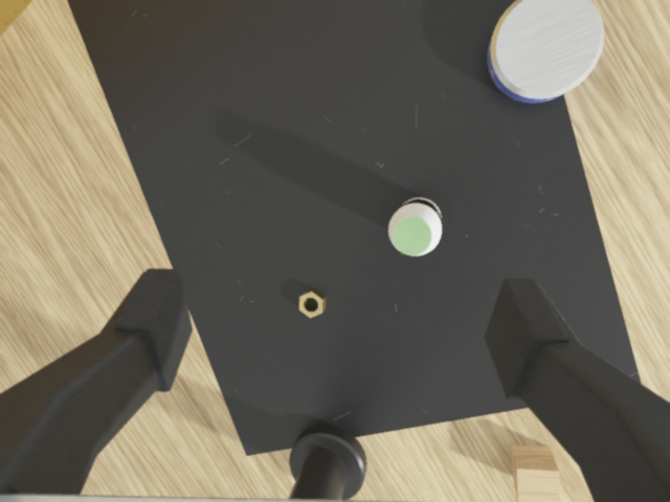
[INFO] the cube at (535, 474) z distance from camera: 41.9 centimetres.
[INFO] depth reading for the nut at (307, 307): 47.3 centimetres.
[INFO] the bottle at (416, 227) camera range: 33.4 centimetres.
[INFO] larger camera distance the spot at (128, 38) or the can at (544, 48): The spot at (128, 38).
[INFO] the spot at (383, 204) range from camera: 43.9 centimetres.
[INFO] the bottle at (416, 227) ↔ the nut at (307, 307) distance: 18.5 centimetres.
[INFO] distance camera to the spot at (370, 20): 40.8 centimetres.
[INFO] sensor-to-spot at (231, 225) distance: 48.3 centimetres.
